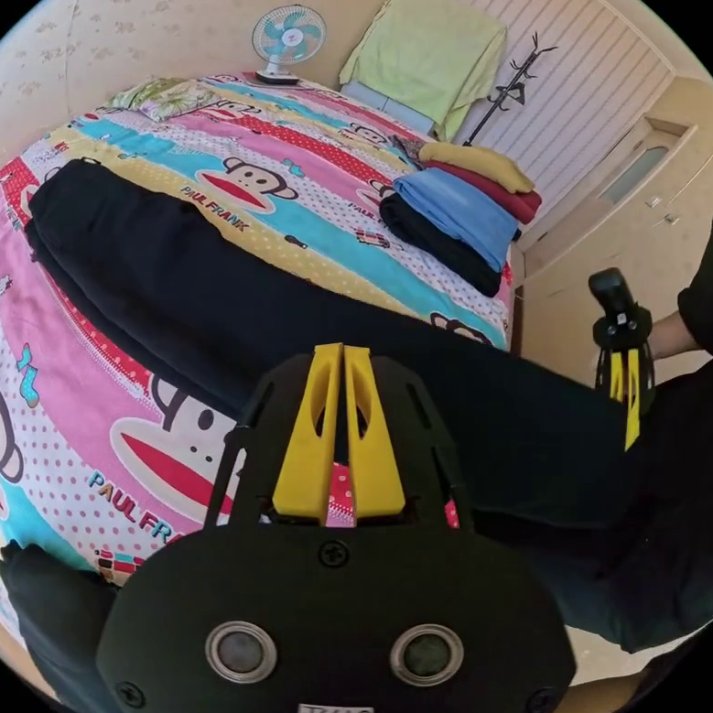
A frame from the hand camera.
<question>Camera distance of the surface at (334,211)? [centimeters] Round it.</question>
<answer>45cm</answer>
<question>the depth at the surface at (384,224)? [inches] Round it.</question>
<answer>19in</answer>
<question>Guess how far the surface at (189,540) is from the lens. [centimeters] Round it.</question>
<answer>4cm</answer>
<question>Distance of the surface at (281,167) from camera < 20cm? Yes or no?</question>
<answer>no</answer>
